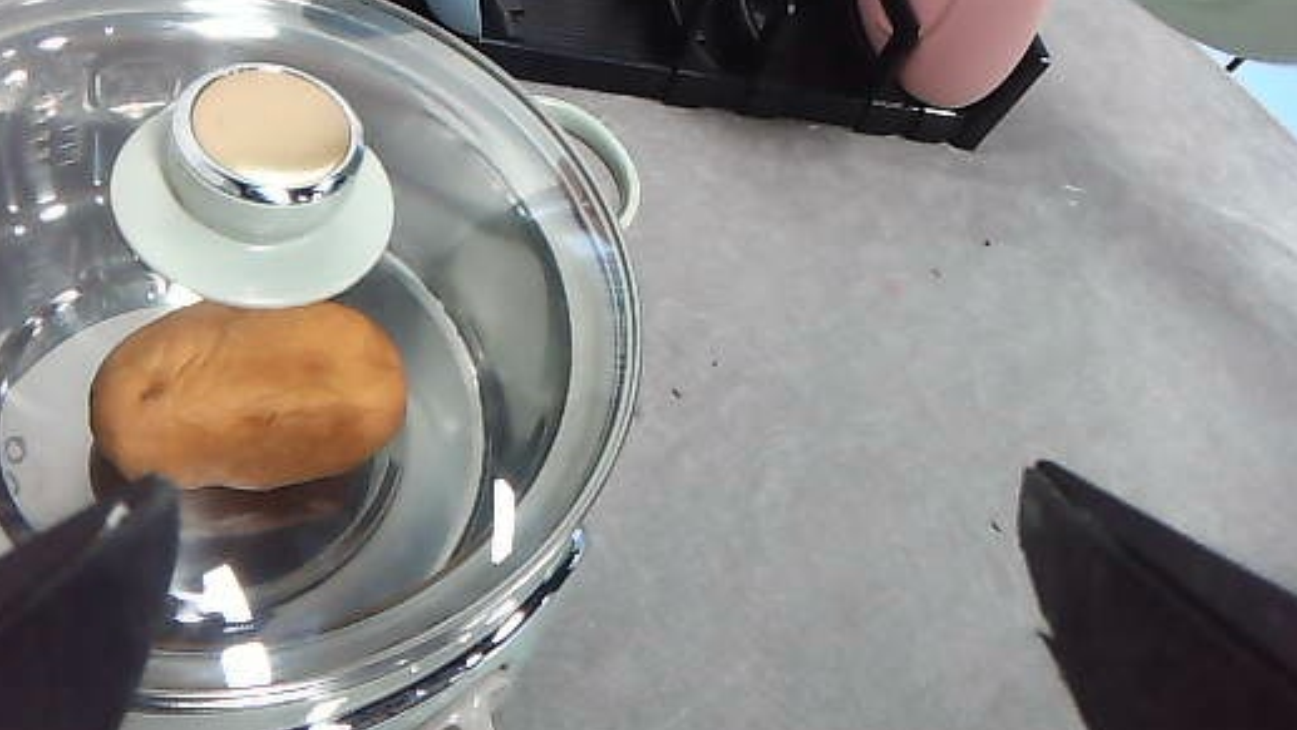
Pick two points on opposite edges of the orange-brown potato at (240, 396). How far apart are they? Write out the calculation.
Actual size ~ 9.4 cm
Edges: (91, 396), (407, 396)
Size in the image = 407 - 91 = 316 px
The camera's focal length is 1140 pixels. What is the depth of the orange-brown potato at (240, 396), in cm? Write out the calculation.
Depth = focal length * actual size / size in the image = 1140 * 9.4 / 316 = 33.9 cm
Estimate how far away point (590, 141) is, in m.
0.435
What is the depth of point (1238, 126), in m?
0.860
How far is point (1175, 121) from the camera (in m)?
0.833
